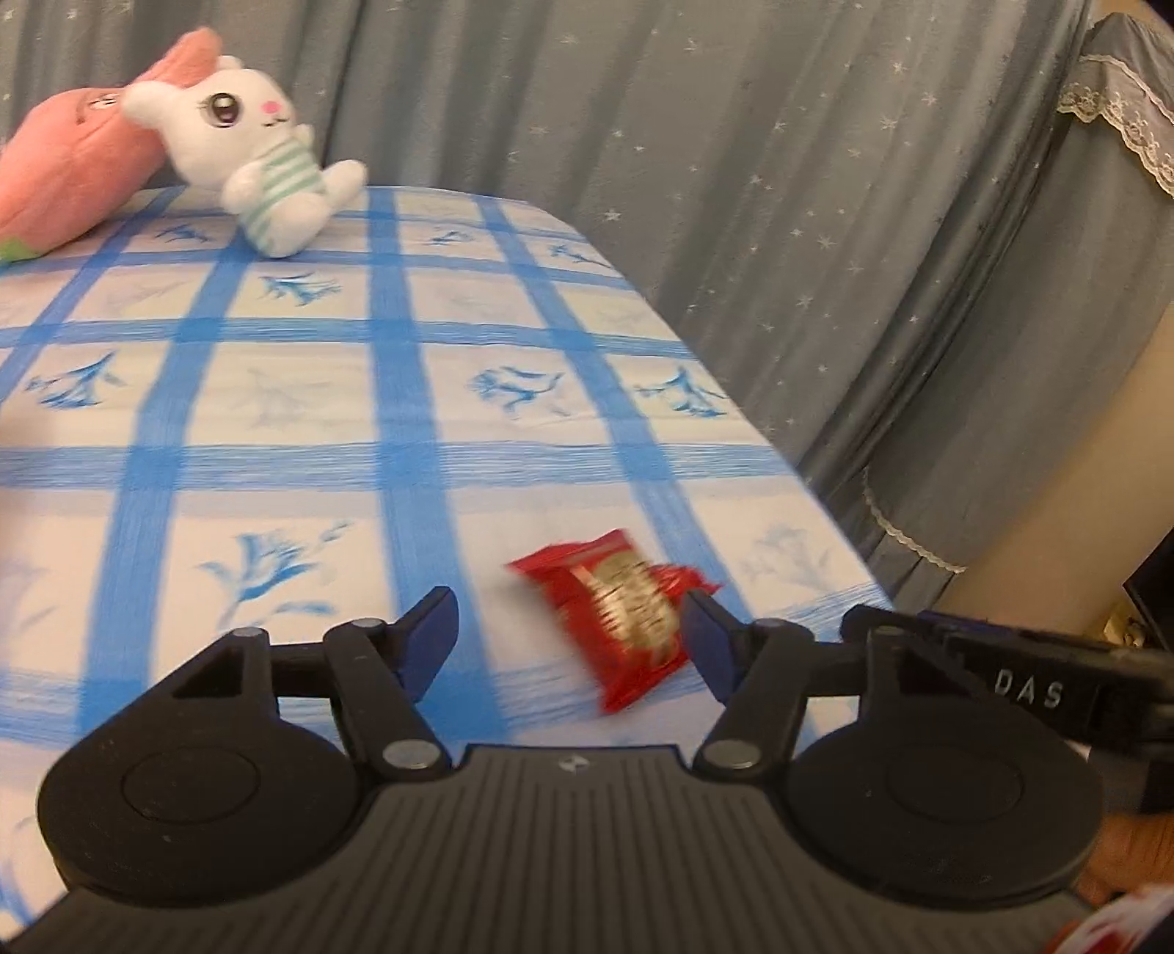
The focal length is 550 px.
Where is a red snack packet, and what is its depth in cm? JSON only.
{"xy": [624, 617], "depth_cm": 17.4}
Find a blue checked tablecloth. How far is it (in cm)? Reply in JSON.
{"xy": [294, 441], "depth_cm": 21.9}
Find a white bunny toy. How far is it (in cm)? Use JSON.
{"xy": [250, 155], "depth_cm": 27.5}
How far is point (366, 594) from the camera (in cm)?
18.0
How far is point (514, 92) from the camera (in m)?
0.554
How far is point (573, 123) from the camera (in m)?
0.599
